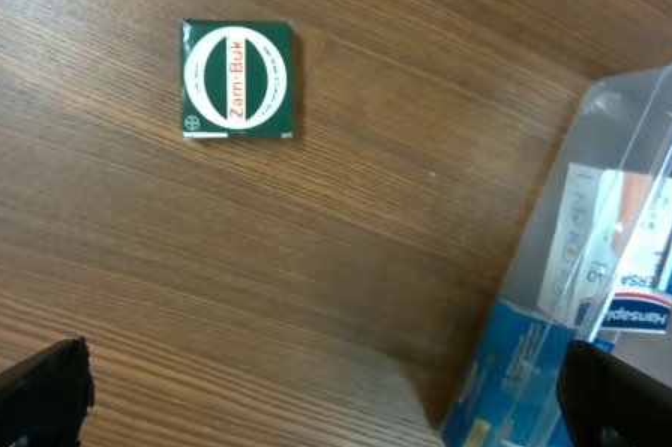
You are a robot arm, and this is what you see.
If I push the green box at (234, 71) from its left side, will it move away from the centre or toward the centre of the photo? toward the centre
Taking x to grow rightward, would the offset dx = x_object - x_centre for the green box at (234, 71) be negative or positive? negative
